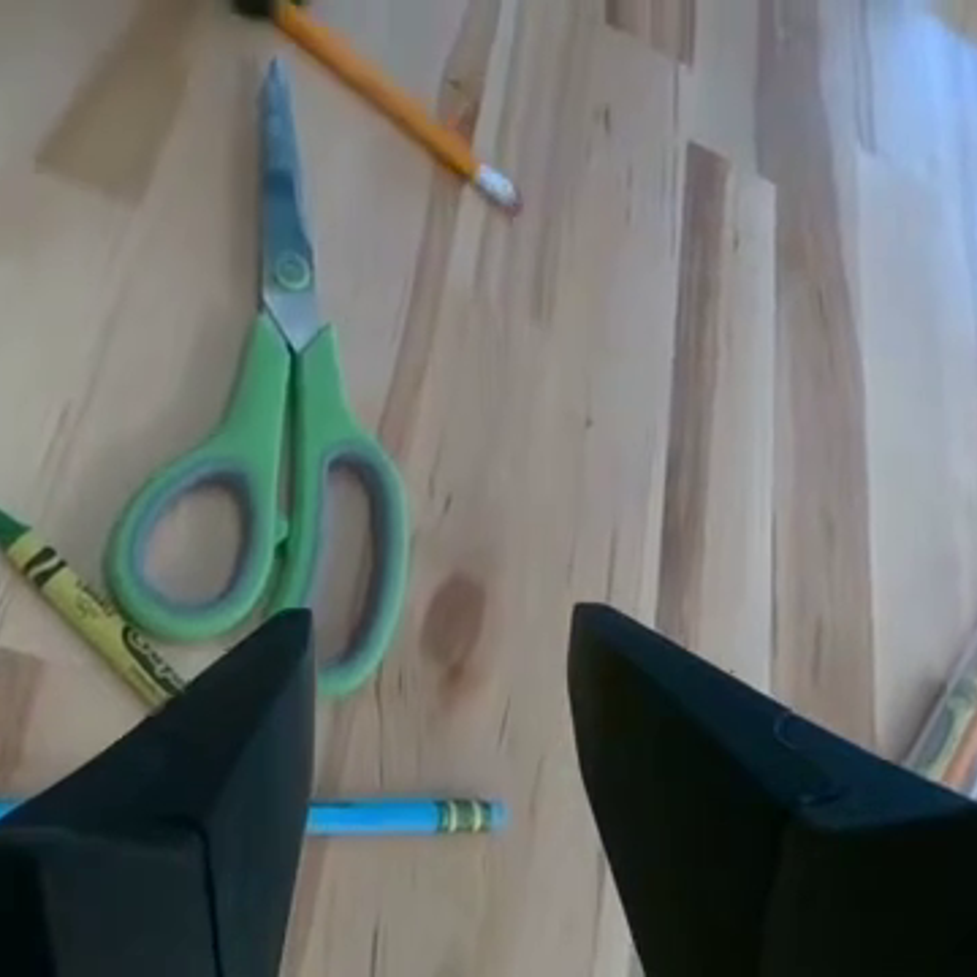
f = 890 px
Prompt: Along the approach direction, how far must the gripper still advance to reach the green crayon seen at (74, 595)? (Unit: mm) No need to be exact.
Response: Approx. 84 mm.

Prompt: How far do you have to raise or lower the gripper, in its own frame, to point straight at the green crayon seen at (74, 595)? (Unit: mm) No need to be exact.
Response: Move 38 mm down.

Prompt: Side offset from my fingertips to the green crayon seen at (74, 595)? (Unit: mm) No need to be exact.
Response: 76 mm left, approximately.

